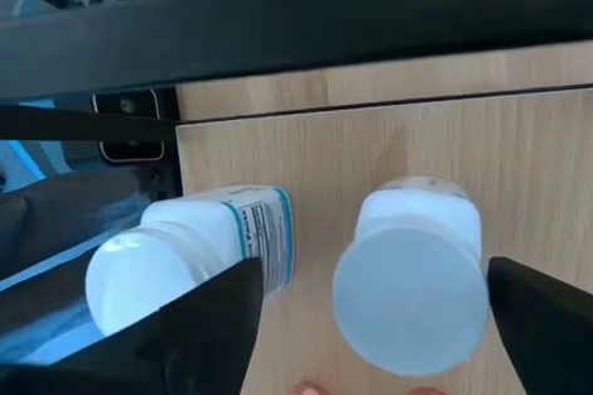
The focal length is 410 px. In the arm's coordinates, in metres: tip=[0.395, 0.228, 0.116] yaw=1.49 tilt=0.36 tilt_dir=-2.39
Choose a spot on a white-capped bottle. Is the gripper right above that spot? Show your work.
White-capped bottle: pixel (411, 293)
Going straight down, the gripper lands at: (378, 273)
Error right in the picture ≈ 0.009 m
Error up in the picture ≈ -0.002 m
Picture right, in the arm's axes = (cos(yaw), sin(yaw)) = (cos(1.49), sin(1.49)) = (0.081, 0.997)
Picture up, in the arm's axes = (-sin(yaw), cos(yaw)) = (-0.997, 0.081)
Move = error right · picture right + error up · picture up = 0.009 · (0.081, 0.997) + (-0.002) · (-0.997, 0.081) = (0.003, 0.009) m
New position = tip + move = (0.395, 0.228) + (0.003, 0.009) = (0.398, 0.237) m
Distance to move = √(0.003² + 0.009²) = 0.009 m
Lined up (within 0.02 m)? 0.009 < 0.02, so yes
